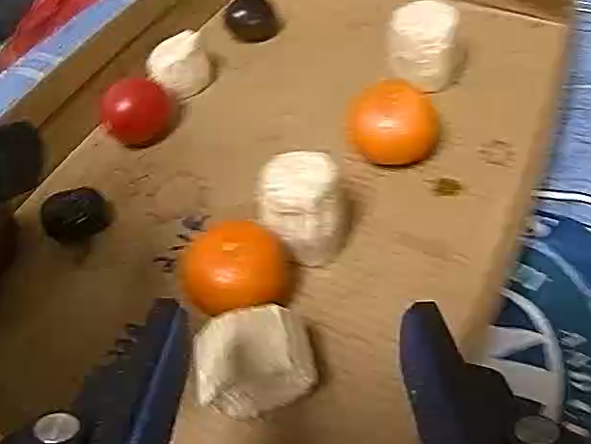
| viewer distance to the tomato near x=136, y=107 (meters) | 0.246 |
| width (the tomato near x=136, y=107) (meters) | 0.032 |
